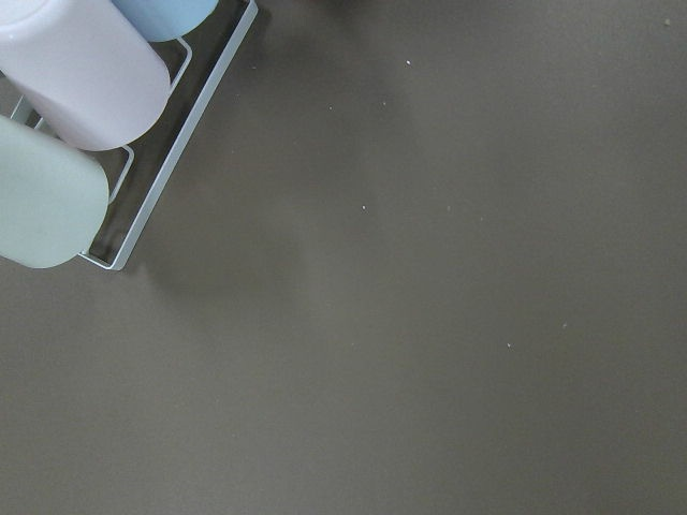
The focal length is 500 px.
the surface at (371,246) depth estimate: 35.3 centimetres
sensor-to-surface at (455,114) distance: 35.4 centimetres
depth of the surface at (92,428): 36.4 centimetres
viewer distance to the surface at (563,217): 34.1 centimetres
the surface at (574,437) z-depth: 32.8 centimetres
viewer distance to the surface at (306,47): 36.9 centimetres
